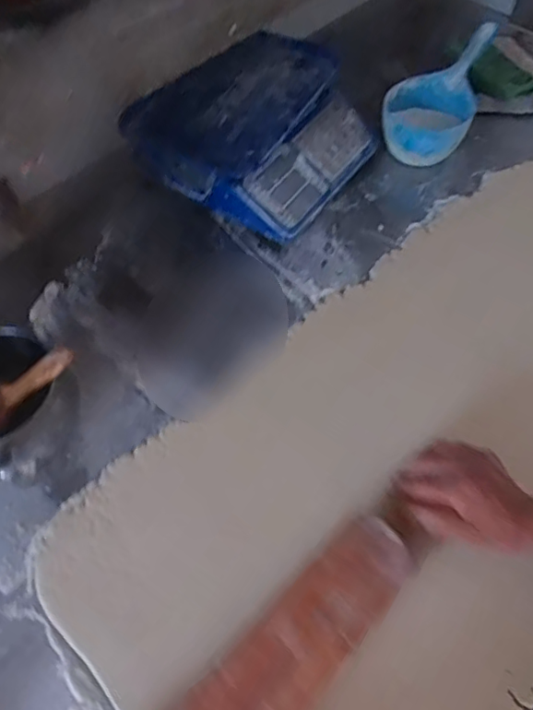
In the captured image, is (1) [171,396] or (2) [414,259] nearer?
(1) [171,396]

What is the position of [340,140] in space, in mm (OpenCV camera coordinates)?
(108, -312, 775)

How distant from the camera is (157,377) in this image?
667 millimetres

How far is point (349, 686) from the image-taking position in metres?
0.466

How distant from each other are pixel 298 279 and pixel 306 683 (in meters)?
0.472

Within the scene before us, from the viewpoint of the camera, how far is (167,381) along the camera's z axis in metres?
0.666

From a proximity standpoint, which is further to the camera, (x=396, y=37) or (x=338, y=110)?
(x=396, y=37)

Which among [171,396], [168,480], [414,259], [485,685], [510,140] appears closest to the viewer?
[485,685]

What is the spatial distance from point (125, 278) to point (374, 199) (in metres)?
0.376

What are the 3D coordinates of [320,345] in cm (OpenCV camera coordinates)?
(6.5, -1.2, 64.4)

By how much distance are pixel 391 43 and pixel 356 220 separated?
368 millimetres

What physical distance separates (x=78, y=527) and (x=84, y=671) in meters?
0.131

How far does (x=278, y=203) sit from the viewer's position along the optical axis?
2.397 ft

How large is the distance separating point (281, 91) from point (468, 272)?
36.9 cm

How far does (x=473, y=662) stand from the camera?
1.573 feet

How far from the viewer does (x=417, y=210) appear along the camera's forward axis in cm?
76.7

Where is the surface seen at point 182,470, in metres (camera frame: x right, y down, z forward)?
(-0.093, 0.128, 0.588)

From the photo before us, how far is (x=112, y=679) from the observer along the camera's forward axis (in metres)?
0.483

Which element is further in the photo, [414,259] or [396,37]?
[396,37]

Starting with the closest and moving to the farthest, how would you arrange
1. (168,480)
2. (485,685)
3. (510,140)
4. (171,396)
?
(485,685)
(168,480)
(171,396)
(510,140)

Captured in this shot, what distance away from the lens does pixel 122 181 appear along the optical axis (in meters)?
0.836

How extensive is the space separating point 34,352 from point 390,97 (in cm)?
63.5

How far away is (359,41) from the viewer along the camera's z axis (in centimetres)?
89.9
